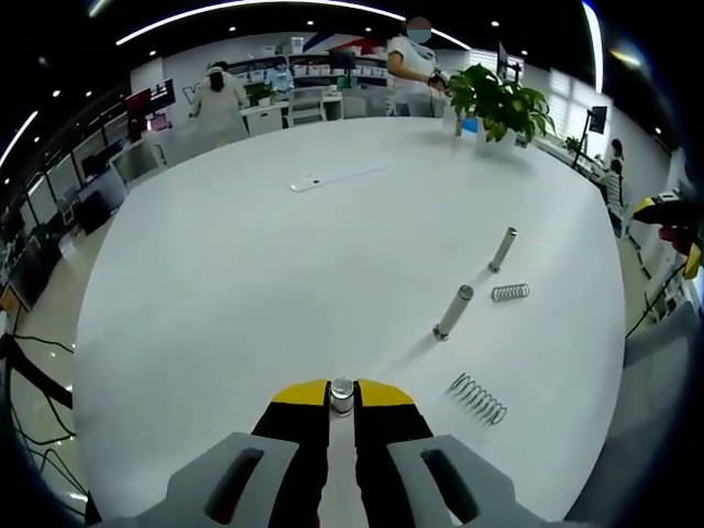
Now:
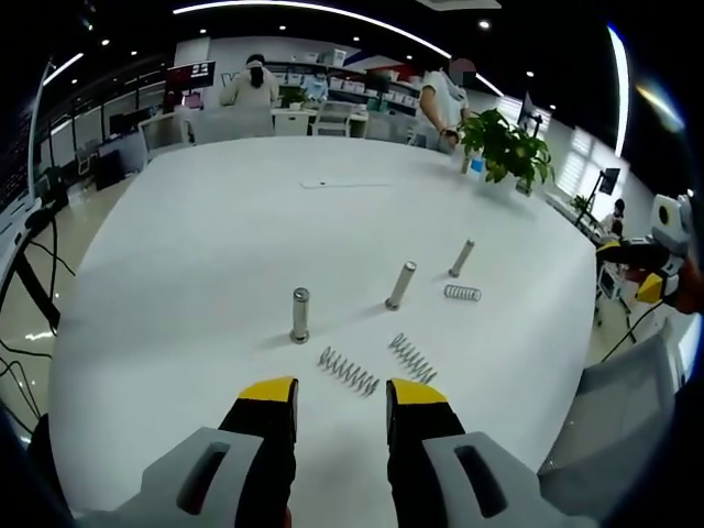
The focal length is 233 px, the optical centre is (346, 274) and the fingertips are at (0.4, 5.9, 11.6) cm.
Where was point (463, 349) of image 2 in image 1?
[525, 365]
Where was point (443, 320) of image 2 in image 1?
[499, 336]
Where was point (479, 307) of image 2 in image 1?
[529, 305]
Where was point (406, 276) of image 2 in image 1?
[460, 304]
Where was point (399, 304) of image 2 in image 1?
[449, 330]
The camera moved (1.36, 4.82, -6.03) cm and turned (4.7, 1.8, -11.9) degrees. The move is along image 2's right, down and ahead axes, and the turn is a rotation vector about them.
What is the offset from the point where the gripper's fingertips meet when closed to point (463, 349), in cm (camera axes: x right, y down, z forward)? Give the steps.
In image 1: (525, 365)
Lens distortion: too large to triangulate
Estimated depth ≈ 21.4 cm
Right of the camera ≈ 12.4 cm
Down from the camera ≈ 7.9 cm
Offset = (right, down, depth) − fingertips = (12.4, 7.9, 21.4) − (0.4, 5.9, 11.6) = (12.0, 2.0, 9.8) cm
Between the fingers? no
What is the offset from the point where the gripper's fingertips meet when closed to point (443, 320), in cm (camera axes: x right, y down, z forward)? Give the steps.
In image 1: (499, 336)
Lens distortion: too large to triangulate
Estimated depth ≈ 24.0 cm
Right of the camera ≈ 10.9 cm
Down from the camera ≈ 5.1 cm
Offset = (right, down, depth) − fingertips = (10.9, 5.1, 24.0) − (0.4, 5.9, 11.6) = (10.5, -0.8, 12.4) cm
Between the fingers? no
